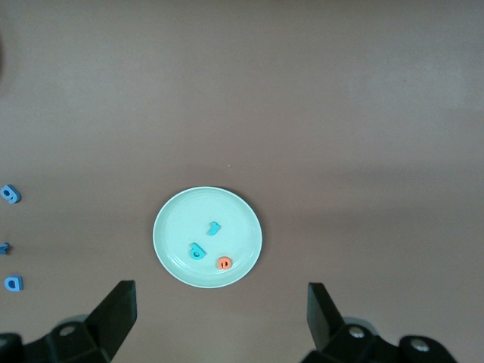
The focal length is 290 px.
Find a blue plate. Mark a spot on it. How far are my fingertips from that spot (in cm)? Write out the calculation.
Where the fingertips would meet: at (224, 289), depth ≈ 16.4 cm
Blue plate: at (209, 217), depth ≈ 54.5 cm
Forward = object depth - fingertip depth = 54.5 - 16.4 = 38.1 cm
Right of the fingertips ≈ -5.4 cm
Down from the fingertips ≈ 0.5 cm
Total distance = √(forward² + right² + down²) = √(38.1² + (-5.4)² + 0.5²) = 38.5 cm
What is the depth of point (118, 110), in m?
0.507
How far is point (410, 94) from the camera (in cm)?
49.5
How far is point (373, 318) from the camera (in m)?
0.589
